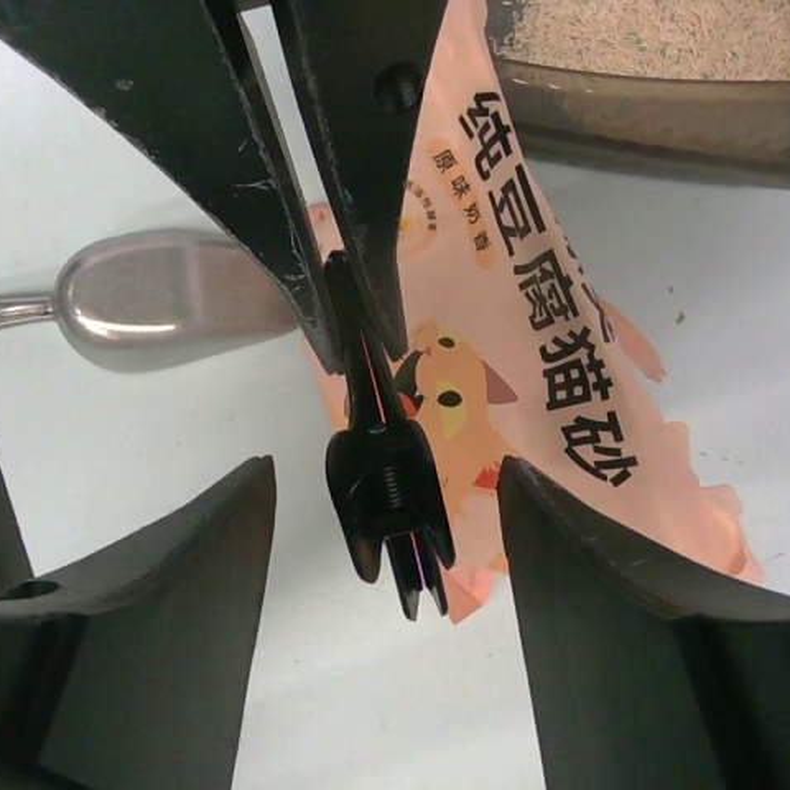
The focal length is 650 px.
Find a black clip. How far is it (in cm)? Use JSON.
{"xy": [385, 489], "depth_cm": 14.4}
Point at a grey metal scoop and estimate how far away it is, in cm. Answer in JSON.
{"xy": [150, 300], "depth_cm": 35.0}
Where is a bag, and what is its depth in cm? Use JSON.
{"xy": [524, 366], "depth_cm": 25.4}
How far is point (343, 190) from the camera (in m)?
0.107
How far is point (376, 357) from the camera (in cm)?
14.7
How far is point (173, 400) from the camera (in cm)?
38.4
